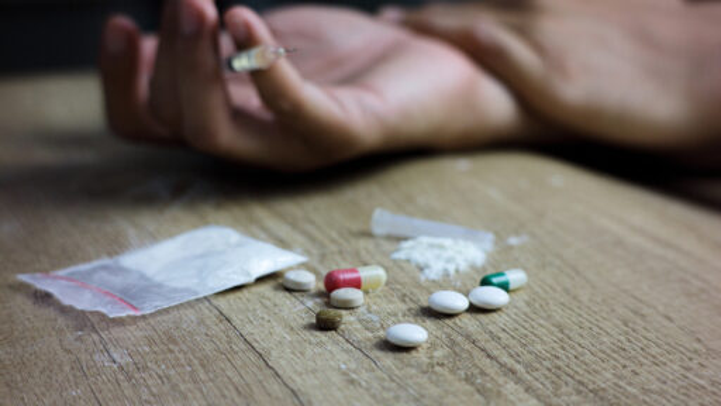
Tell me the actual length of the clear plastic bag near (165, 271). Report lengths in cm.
9.5 centimeters
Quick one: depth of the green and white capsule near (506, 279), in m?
0.360 meters
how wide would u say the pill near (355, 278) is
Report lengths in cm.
0.7 centimeters
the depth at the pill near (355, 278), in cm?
35.7 centimeters
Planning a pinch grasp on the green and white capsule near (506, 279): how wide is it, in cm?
0.7 centimeters
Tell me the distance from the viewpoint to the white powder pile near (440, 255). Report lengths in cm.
38.4 centimeters
